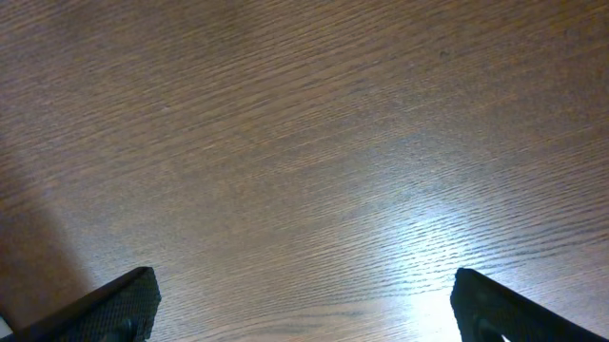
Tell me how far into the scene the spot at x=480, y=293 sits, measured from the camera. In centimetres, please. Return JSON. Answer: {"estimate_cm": 8.1}
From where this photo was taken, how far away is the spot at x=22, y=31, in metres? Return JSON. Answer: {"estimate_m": 0.188}
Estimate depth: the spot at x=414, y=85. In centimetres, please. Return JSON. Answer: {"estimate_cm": 19.8}
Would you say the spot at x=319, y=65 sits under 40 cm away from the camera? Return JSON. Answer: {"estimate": true}
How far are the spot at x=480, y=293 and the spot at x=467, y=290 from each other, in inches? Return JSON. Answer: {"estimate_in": 0.2}
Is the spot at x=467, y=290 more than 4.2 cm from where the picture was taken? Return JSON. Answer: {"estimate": true}
